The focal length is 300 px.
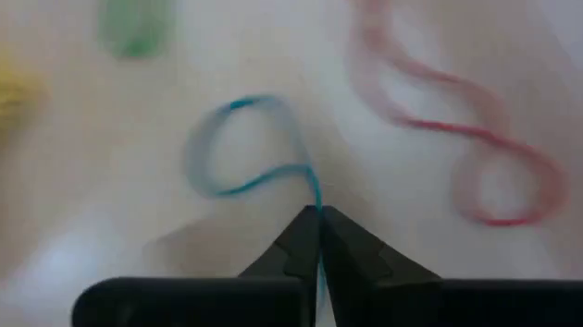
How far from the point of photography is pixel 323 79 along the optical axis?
0.396 feet

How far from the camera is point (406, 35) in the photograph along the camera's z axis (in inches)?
4.63

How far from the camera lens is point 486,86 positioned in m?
0.112

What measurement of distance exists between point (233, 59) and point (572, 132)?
0.430 feet

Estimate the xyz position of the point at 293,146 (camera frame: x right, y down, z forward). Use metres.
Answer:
(0.001, -0.007, 0.121)

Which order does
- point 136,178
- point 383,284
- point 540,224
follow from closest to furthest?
point 383,284 < point 540,224 < point 136,178

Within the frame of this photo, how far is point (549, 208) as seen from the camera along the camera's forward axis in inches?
4.21

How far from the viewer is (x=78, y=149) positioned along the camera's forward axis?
134 mm

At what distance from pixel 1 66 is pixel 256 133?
130 millimetres

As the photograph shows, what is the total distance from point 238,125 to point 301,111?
27mm

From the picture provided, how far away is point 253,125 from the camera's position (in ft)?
0.405

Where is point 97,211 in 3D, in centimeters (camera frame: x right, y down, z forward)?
(-8.5, 2.1, 13.0)

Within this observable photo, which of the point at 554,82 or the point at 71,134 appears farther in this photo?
the point at 71,134

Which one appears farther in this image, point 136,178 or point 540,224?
point 136,178

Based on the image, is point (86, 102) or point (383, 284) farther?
point (86, 102)

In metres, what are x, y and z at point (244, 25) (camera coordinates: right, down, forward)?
(-0.020, -0.058, 0.127)

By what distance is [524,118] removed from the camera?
11.0 cm

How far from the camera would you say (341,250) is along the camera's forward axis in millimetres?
77

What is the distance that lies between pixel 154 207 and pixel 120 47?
0.074 meters

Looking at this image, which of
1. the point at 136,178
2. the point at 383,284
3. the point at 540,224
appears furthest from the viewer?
the point at 136,178

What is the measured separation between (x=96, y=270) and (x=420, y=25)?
0.169 m

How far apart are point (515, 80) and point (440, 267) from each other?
75mm

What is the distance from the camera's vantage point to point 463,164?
0.112 metres
